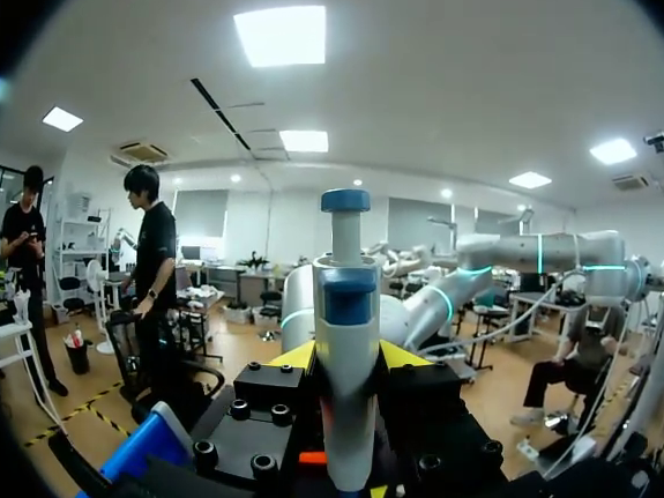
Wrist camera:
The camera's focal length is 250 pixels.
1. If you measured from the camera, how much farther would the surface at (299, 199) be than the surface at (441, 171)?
1.59 m
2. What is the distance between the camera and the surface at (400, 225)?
5.43 m
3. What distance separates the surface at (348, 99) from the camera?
2.02 m
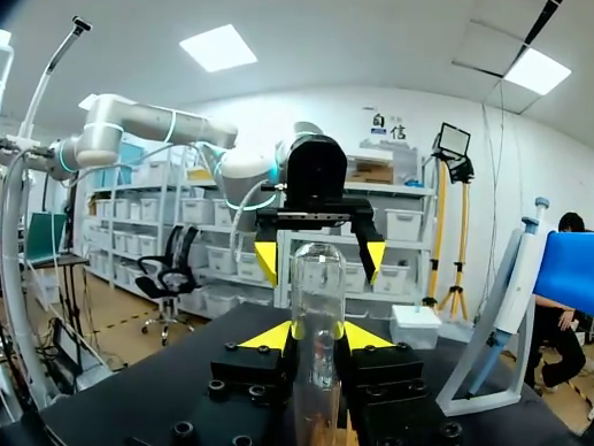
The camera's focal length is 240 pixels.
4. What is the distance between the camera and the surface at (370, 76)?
2.12 m
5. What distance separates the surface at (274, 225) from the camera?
0.25 m
